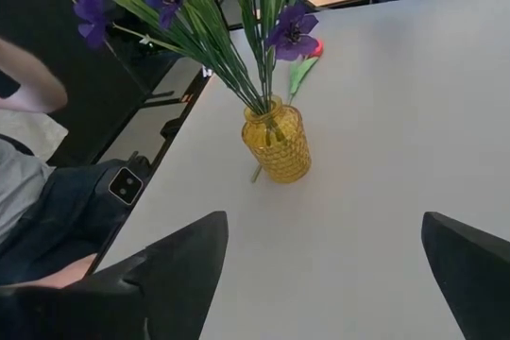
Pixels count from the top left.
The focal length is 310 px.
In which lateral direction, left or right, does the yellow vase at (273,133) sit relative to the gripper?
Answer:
Left
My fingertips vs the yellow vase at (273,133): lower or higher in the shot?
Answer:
Lower
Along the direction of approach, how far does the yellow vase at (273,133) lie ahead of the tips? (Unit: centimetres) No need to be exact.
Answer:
23 centimetres
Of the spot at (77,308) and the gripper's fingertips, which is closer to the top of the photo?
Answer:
The gripper's fingertips
